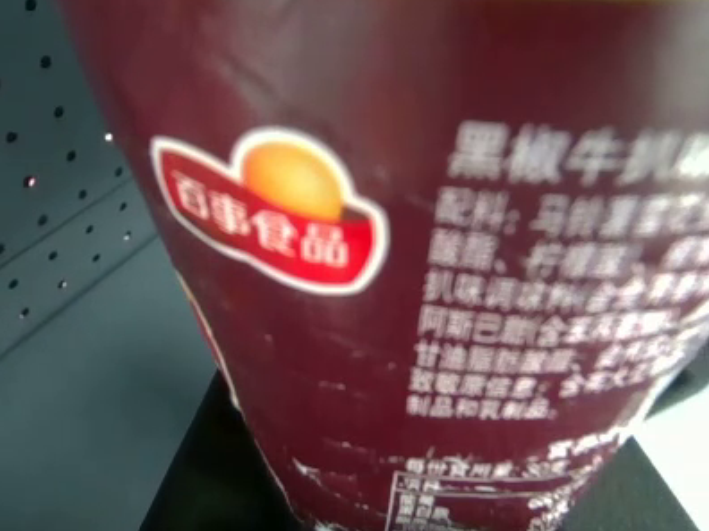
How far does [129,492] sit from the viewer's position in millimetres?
264

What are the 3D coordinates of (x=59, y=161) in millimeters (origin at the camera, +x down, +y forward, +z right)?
(-49, 276, -140)

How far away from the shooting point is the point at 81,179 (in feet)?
0.96

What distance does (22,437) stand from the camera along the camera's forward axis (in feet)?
0.89

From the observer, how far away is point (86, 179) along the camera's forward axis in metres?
0.30

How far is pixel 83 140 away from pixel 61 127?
0.02 meters

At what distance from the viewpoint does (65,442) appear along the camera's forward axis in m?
0.27

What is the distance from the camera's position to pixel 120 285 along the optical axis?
33.7 centimetres

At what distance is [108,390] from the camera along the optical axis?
296mm

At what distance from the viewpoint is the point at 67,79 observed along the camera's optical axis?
0.847 feet

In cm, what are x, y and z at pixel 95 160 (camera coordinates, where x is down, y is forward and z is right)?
(-5.3, 29.5, -13.2)

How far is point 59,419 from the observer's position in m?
0.28

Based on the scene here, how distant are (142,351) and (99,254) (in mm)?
63

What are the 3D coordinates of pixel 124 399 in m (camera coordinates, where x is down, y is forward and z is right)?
(0.069, 0.294, -0.119)

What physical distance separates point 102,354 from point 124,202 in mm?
86
